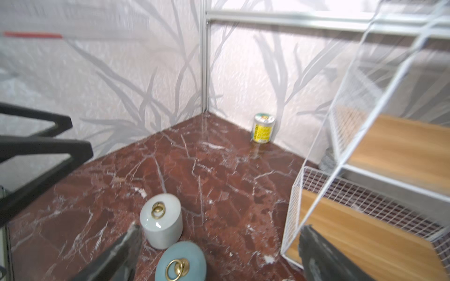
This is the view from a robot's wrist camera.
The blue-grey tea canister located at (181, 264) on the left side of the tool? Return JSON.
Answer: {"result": true}
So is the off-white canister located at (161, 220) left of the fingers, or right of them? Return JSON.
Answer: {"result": "left"}
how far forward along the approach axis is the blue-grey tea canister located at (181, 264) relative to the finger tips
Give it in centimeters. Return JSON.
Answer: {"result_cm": 6.7}
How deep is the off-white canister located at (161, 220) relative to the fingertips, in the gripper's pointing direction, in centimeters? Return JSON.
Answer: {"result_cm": 13.2}
